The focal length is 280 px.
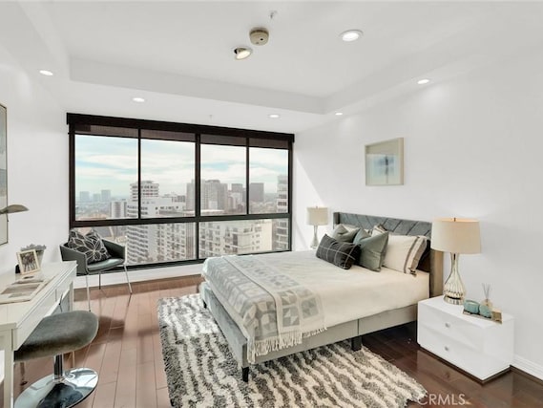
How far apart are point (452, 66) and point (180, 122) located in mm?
3556

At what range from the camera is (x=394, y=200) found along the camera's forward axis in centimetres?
346

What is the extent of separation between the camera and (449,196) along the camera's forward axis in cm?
287

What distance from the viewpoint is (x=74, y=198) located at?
12.8 feet

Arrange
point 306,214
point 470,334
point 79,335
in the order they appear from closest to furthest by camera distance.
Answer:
point 79,335
point 470,334
point 306,214

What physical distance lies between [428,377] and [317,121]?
3.45 metres

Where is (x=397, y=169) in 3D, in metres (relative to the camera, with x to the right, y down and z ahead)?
(1.45, -0.40, 3.37)

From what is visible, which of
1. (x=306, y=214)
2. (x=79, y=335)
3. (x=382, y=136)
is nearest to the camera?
(x=79, y=335)

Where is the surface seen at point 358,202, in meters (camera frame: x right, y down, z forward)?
(1.19, -0.03, 3.99)

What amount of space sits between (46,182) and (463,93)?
4.28 meters

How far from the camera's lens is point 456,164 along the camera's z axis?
9.20ft

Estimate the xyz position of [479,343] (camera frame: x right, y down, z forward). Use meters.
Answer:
(1.52, 1.02, 2.17)

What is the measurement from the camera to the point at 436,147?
9.78 feet

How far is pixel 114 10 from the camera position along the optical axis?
1992 millimetres

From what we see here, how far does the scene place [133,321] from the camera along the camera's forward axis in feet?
9.85

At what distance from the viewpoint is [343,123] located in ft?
13.8

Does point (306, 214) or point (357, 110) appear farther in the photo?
point (306, 214)

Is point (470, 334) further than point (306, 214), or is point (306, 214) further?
point (306, 214)

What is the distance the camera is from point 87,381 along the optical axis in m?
2.00

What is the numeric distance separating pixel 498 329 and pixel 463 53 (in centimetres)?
218

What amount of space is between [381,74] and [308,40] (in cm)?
107

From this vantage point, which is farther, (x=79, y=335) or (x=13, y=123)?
(x=13, y=123)

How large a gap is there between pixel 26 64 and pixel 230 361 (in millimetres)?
3013
